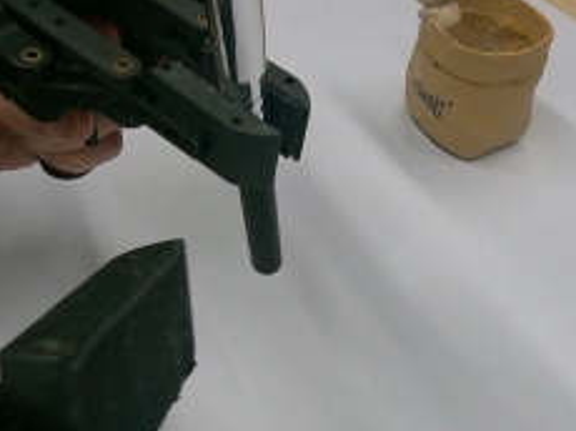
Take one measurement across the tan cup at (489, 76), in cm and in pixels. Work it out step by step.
Actual size ≈ 7.5 cm
Edge pixels: (411, 55), (534, 89)
Size in the image = √((534 − 411)² + (89 − 55)²) = 128 px
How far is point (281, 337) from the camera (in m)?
0.259
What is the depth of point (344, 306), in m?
0.271
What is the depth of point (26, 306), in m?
0.267
